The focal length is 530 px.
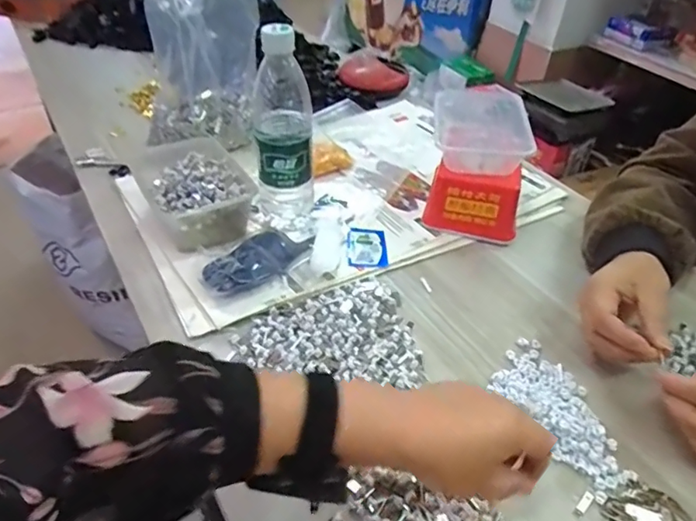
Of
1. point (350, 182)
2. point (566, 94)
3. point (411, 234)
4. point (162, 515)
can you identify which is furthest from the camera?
point (566, 94)

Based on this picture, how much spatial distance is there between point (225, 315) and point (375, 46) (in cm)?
232.2

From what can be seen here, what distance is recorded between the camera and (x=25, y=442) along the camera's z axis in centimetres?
30.4

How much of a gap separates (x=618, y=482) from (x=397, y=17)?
7.704 ft

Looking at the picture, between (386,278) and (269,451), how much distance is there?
31.8 cm

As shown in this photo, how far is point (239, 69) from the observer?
2.380 feet

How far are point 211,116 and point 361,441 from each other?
561 mm

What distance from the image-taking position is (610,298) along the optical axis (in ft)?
1.575

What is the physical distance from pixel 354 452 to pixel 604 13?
6.599 feet

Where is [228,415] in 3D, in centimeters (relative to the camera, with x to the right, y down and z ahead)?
(-6.5, 8.5, 28.7)

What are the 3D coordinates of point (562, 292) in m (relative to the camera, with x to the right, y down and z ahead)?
(0.242, 0.036, 0.599)

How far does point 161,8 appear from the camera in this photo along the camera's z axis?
24.12 inches

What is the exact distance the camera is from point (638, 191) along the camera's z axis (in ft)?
1.974

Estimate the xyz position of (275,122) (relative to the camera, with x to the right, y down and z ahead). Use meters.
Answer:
(-0.077, -0.147, 0.569)

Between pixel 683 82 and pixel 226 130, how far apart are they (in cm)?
160.9

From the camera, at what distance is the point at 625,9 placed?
72.69 inches

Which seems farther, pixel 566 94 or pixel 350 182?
pixel 566 94

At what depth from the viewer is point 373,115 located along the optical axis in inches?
34.10

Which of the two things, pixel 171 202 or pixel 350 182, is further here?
pixel 350 182

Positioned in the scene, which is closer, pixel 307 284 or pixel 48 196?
pixel 307 284

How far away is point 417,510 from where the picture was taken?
39.1 centimetres

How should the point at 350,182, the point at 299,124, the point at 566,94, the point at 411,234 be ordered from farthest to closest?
1. the point at 566,94
2. the point at 350,182
3. the point at 411,234
4. the point at 299,124

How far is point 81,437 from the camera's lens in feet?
0.850
